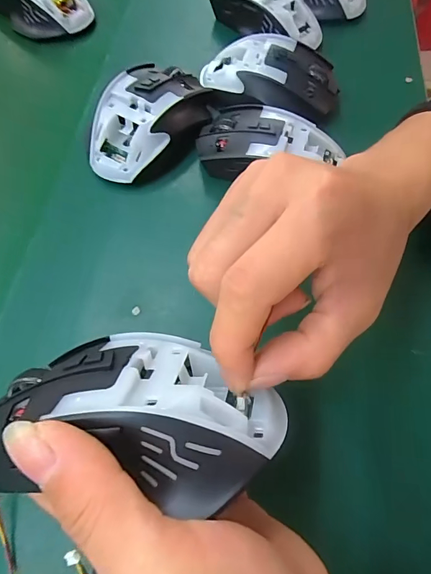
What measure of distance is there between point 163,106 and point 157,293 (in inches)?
5.40

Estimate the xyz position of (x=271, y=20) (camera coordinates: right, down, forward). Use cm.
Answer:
(5.0, -24.0, 31.6)

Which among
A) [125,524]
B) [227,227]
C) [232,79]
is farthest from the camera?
[232,79]

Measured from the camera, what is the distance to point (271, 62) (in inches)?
11.13

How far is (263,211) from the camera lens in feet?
0.436

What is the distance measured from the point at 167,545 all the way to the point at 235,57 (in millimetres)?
327

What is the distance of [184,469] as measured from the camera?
0.423ft

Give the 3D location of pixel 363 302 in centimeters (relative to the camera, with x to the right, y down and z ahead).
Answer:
(6.0, 0.6, 14.8)

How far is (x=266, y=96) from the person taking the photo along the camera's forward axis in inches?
11.23

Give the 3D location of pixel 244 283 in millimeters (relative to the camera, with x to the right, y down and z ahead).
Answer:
(10, -2, 122)

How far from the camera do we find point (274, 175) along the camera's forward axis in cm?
13.6

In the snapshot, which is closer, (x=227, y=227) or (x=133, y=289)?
(x=227, y=227)

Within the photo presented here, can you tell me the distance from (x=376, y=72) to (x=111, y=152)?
0.392 m

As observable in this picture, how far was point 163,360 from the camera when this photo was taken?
0.156 meters

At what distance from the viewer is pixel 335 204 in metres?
0.120

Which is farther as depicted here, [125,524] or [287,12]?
[287,12]

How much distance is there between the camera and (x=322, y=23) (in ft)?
1.161

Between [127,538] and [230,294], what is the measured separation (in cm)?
7.1

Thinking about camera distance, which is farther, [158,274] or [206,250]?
[158,274]

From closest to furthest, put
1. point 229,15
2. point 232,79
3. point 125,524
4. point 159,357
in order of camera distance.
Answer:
1. point 125,524
2. point 159,357
3. point 232,79
4. point 229,15

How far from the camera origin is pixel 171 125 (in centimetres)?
27.8

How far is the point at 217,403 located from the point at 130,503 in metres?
0.038

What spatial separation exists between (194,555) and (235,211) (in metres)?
0.105
